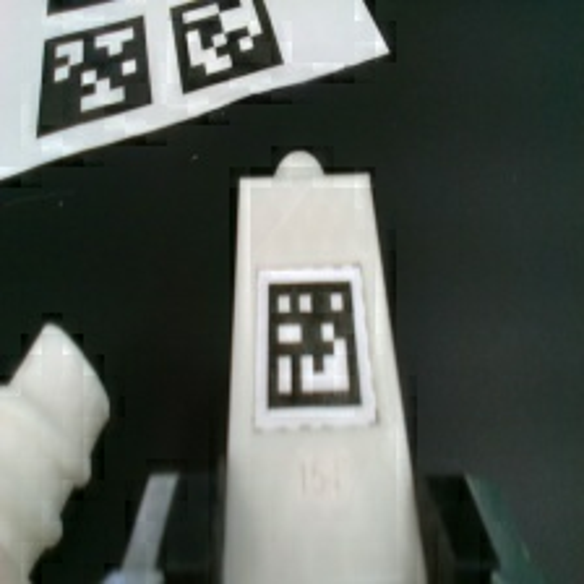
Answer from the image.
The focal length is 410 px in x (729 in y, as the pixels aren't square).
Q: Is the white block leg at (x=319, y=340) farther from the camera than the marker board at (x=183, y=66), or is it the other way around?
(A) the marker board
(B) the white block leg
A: A
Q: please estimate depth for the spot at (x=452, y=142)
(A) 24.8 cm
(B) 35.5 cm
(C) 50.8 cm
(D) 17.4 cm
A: D
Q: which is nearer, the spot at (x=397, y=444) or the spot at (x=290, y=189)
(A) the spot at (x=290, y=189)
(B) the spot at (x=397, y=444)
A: B
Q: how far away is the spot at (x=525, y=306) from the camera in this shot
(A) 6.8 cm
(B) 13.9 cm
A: B
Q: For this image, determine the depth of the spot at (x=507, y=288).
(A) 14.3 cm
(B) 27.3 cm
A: A
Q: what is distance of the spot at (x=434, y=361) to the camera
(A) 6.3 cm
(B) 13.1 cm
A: B
